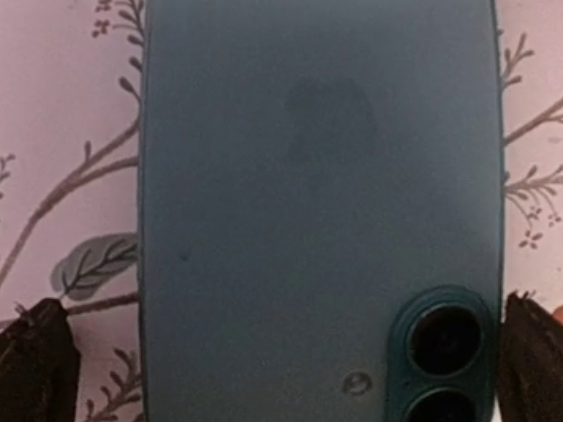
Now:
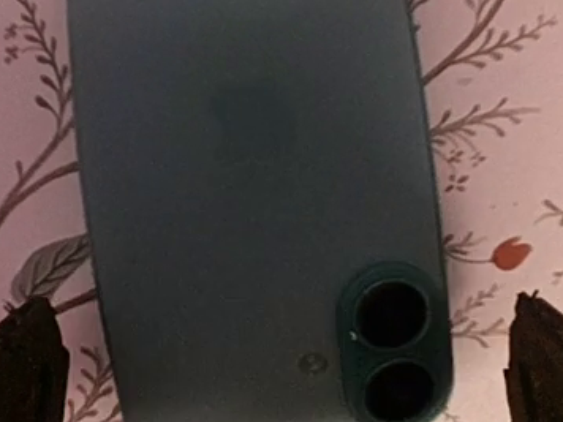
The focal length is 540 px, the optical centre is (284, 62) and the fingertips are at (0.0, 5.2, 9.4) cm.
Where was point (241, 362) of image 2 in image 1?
[286, 377]
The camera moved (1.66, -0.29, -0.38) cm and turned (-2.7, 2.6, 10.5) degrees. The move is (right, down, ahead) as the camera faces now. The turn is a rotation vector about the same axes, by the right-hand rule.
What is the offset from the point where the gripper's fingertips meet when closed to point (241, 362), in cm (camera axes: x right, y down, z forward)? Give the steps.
Match in image 1: (286, 377)
Lens distortion: too large to triangulate
Depth ≈ 10.0 cm
Right of the camera ≈ -0.9 cm
Down from the camera ≈ 6.2 cm
From the fingertips = (right, down, depth) − fingertips = (-0.9, 6.2, 10.0) − (0.0, 5.2, 9.4) = (-0.9, 1.0, 0.6) cm
Between the fingers? maybe
